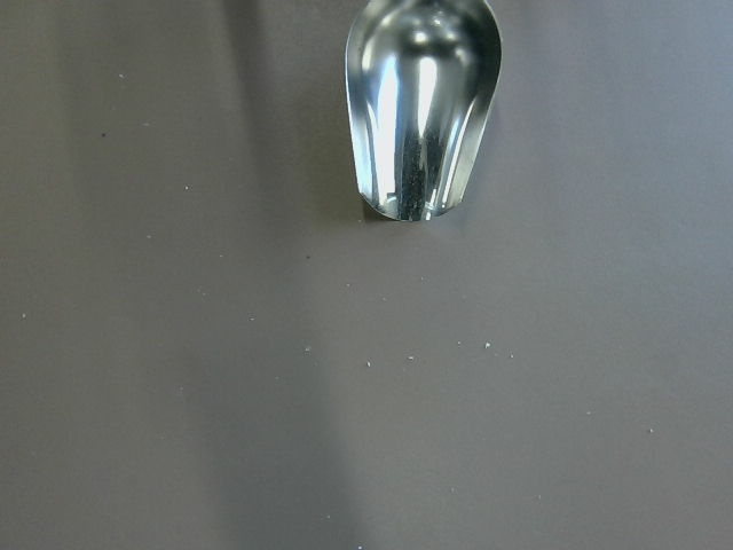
I'd like the distance from the camera to the spot at pixel (x=617, y=518). A rough figure will do.
=> 35 cm
How far from the camera would you say the spot at pixel (x=234, y=257) is? A rough figure will do.
=> 36 cm
Distance of the spot at pixel (x=63, y=441) from the lens? A rough figure will do.
=> 36 cm
What's the camera depth reading for the spot at pixel (x=488, y=523)? A rough figure will do.
=> 35 cm
From the camera, how far is the spot at pixel (x=309, y=205)? A rough figure will do.
=> 36 cm
is the camera less than 65 cm away from the spot at pixel (x=247, y=518)
(yes/no)
=> yes
Find the real distance, not the image one, between the spot at pixel (x=617, y=518) and the spot at pixel (x=247, y=518). A rough figure will do.
=> 25 cm
From the camera, how far is the spot at pixel (x=250, y=144)? A rough figure will do.
=> 36 cm
